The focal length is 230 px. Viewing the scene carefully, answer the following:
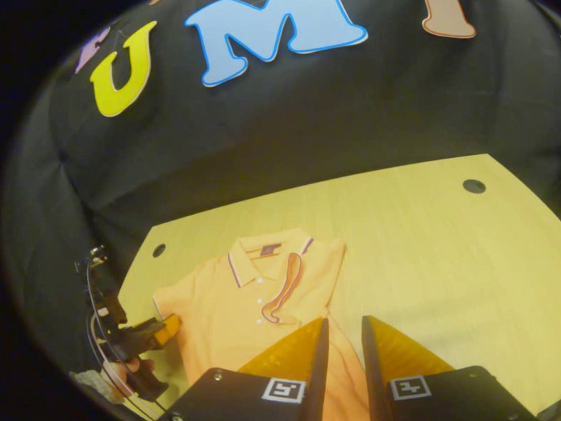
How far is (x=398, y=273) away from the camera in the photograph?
0.293 metres

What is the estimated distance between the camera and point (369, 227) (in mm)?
401

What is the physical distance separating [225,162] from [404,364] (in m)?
0.599

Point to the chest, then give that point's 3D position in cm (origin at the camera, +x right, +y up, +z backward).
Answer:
(285,287), at (0.3, -13.3, -33.2)

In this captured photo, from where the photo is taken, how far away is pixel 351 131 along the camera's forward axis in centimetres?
48.1

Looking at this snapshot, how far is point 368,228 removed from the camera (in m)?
0.399

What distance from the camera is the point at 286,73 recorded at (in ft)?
1.306

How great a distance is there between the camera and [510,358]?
0.101 meters

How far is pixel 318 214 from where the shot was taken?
0.494m

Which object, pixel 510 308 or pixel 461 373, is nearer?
pixel 461 373

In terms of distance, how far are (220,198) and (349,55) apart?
0.545 meters

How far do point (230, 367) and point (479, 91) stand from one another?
793 millimetres

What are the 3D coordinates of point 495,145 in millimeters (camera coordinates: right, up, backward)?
(549, 221, -380)

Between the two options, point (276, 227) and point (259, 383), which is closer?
point (259, 383)

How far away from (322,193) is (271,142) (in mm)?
191

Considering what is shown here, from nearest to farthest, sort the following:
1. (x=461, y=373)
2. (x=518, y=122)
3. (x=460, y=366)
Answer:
(x=461, y=373) → (x=460, y=366) → (x=518, y=122)

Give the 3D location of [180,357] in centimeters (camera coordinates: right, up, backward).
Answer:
(-20.5, -28.0, -30.0)

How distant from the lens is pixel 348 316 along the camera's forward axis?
0.889 ft
